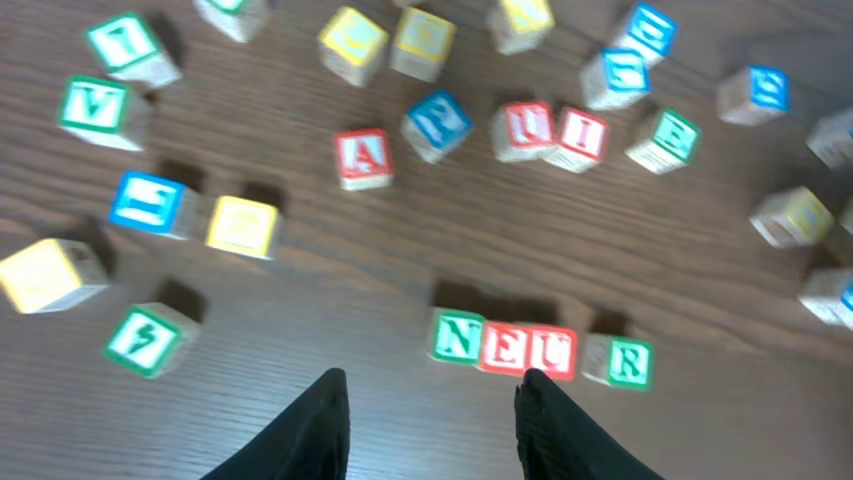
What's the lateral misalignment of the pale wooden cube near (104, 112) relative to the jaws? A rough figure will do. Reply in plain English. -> Compared with the fingertips, the pale wooden cube near (104, 112) sits off to the side by 18 cm to the left.
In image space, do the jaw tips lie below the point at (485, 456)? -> No.
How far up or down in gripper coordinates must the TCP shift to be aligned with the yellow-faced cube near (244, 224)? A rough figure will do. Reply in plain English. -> For the arm to point straight at the yellow-faced cube near (244, 224), its up/down shift in the gripper frame is 3 cm down.
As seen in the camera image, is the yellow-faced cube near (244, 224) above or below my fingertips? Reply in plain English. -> In the camera image, the yellow-faced cube near (244, 224) is above the fingertips.
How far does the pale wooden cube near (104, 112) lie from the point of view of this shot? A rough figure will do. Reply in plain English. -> The picture puts the pale wooden cube near (104, 112) at a depth of 24 cm.
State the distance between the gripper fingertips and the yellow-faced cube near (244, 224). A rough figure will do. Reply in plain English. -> The yellow-faced cube near (244, 224) lies roughly 19 cm from the fingertips.
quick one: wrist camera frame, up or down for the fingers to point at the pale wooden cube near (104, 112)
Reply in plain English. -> To be aimed dead at the pale wooden cube near (104, 112), I should move in my camera view up.
